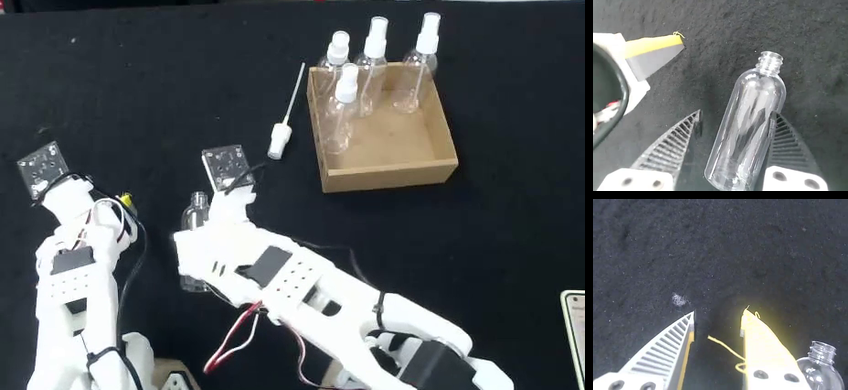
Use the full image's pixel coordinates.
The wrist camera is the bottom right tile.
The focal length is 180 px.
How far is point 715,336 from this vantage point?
15.9 cm

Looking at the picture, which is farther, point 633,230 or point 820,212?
point 820,212

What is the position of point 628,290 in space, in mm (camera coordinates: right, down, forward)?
(-73, -2, 154)

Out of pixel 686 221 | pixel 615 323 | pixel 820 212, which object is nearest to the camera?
pixel 615 323

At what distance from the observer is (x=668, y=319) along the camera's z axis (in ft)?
0.51

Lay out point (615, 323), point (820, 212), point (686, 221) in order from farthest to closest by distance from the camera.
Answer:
1. point (820, 212)
2. point (686, 221)
3. point (615, 323)

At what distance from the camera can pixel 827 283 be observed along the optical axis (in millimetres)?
186

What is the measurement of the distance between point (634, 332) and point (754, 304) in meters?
0.11

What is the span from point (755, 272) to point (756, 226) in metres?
0.05

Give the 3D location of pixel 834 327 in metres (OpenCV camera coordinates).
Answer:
(0.117, 0.034, 0.178)

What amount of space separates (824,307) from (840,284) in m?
0.03

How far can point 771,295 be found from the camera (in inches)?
6.86

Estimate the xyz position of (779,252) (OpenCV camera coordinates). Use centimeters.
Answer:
(6.5, -4.0, 18.4)

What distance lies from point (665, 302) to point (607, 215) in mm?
94

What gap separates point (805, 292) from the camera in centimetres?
18.0

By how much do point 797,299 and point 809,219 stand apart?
0.297 ft

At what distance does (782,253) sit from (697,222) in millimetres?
90

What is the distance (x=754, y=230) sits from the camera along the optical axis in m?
0.18

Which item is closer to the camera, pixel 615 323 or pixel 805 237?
pixel 615 323

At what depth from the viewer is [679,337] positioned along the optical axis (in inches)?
3.98

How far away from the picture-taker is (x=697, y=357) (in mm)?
153

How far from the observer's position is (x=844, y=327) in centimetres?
18.0

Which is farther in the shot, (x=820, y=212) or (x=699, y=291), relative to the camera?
(x=820, y=212)
